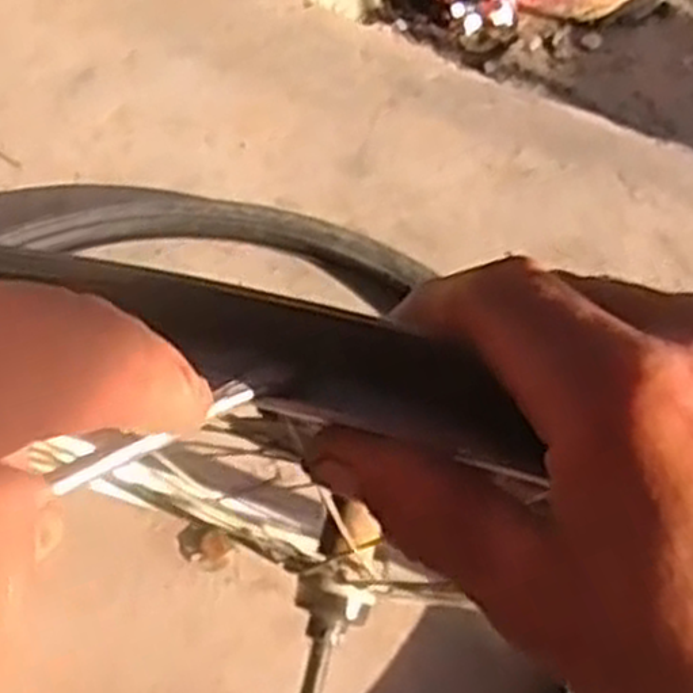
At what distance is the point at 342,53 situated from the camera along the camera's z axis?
113.6 centimetres

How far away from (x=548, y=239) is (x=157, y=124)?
382mm

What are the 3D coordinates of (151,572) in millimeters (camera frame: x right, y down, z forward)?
(-136, 156, 749)

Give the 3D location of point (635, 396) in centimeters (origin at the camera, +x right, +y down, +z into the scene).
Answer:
(5.1, 0.9, 19.9)

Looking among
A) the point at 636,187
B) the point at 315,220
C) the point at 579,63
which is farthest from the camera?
the point at 579,63

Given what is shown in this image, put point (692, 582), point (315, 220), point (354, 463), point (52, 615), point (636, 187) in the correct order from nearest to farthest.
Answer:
point (692, 582) → point (354, 463) → point (52, 615) → point (315, 220) → point (636, 187)

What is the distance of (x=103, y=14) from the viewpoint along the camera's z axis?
3.598 feet

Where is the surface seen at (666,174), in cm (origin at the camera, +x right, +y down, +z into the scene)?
(32.2, -17.5, 110.1)

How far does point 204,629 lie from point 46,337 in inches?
24.76

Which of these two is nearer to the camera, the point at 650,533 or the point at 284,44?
the point at 650,533

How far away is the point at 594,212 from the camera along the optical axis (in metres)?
0.989

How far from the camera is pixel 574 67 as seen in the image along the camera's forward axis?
4.957 feet

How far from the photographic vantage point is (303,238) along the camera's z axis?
923 millimetres

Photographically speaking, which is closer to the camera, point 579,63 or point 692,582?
point 692,582

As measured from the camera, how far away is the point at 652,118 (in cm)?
146.8

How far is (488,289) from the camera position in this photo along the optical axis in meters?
0.230

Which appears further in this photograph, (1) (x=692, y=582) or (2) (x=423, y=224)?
(2) (x=423, y=224)

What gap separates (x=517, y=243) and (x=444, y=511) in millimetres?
748

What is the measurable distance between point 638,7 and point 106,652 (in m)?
1.273

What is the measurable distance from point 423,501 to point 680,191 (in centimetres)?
89.7

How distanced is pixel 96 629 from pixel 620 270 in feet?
1.659

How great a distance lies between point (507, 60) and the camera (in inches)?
59.37

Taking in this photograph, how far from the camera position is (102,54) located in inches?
41.20
